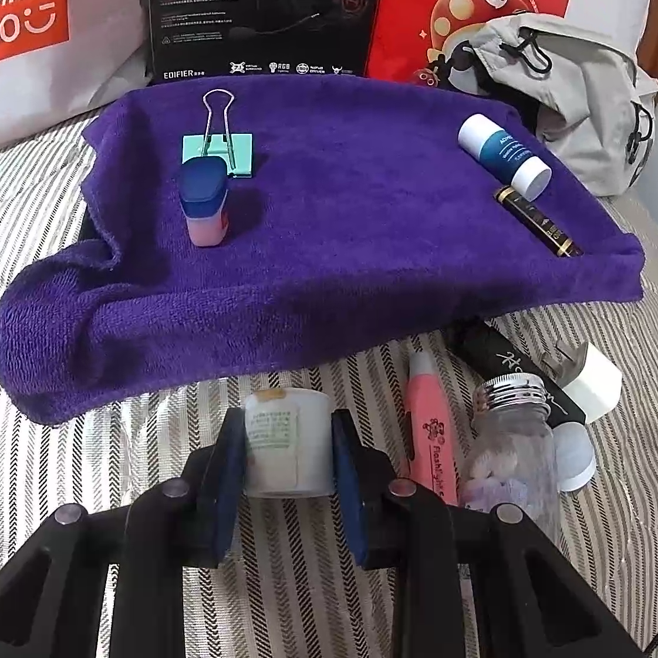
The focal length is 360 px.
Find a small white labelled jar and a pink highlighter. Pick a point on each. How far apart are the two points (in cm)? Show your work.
Small white labelled jar: at (287, 446), depth ≈ 10.0 cm
Pink highlighter: at (428, 437), depth ≈ 11.7 cm
Difference across the image ≈ 5.0 cm
Depth difference = 11.7 − 10.0 = 1.7 cm
Total distance = √(difference across the image² + depth difference²) = √(5.0² + 1.7²) = 5.3 cm
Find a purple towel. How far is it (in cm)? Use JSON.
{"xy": [352, 238], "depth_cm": 17.5}
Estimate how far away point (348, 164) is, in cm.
21.3
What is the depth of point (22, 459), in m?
0.109
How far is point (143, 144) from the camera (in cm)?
19.0
